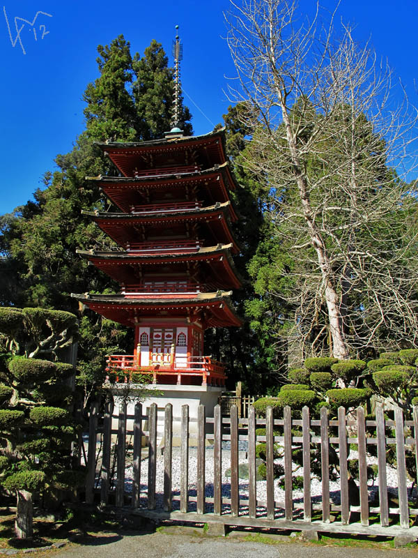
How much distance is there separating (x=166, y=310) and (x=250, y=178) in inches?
481

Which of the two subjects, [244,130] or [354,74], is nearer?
[354,74]

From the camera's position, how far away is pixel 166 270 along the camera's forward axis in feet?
58.3

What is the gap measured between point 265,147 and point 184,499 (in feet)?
26.1

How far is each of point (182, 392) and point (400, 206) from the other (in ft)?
31.4

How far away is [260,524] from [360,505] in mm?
1249

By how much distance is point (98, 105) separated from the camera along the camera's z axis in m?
27.7

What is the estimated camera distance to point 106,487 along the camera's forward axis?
5.65 m

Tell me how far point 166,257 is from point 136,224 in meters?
2.61

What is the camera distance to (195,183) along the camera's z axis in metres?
17.9

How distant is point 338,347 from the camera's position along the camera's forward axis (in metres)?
8.31

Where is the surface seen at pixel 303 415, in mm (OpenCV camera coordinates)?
(1201, 1733, 5145)

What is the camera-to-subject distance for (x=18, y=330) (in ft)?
16.3

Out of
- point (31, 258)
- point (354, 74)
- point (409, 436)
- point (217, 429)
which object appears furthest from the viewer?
point (31, 258)

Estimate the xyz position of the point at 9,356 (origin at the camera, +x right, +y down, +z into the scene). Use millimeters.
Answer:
(-2474, 963, 5012)

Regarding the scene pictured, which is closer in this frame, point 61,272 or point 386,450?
point 386,450

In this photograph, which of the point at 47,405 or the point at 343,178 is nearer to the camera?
the point at 47,405

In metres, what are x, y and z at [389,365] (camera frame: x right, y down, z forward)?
(2.85, 1.35, 6.37)

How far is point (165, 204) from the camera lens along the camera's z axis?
61.5 ft

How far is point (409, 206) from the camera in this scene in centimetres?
1085

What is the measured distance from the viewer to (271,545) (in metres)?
4.84

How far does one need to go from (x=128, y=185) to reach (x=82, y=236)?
669 centimetres

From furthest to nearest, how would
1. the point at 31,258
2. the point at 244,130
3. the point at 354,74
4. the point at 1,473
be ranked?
1. the point at 244,130
2. the point at 31,258
3. the point at 354,74
4. the point at 1,473
